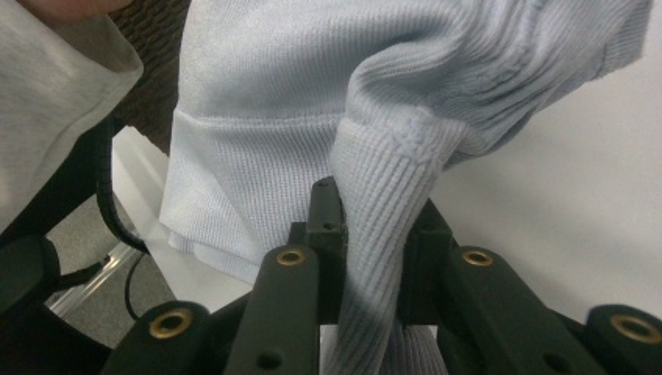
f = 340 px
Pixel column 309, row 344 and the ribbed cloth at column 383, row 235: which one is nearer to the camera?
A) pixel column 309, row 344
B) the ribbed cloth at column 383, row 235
A

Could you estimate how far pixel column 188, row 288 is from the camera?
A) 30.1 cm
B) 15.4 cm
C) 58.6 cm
A

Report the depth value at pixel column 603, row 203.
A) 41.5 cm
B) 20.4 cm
B

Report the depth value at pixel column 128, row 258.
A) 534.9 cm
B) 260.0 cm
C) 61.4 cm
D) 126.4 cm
D

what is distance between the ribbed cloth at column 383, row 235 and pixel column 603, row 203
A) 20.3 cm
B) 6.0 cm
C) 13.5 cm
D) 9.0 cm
A

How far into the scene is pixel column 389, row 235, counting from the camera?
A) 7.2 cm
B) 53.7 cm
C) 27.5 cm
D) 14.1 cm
A

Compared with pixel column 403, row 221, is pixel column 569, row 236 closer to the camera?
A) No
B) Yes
A

